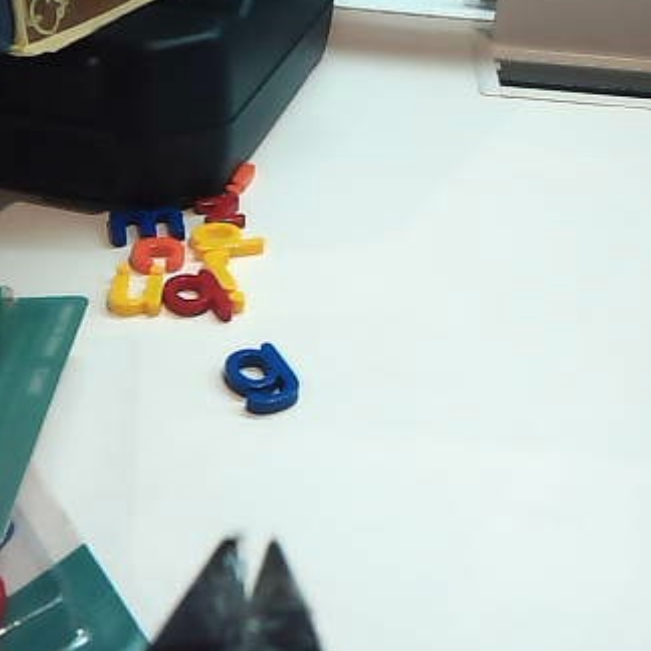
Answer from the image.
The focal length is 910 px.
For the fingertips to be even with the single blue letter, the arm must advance 20.6 cm.
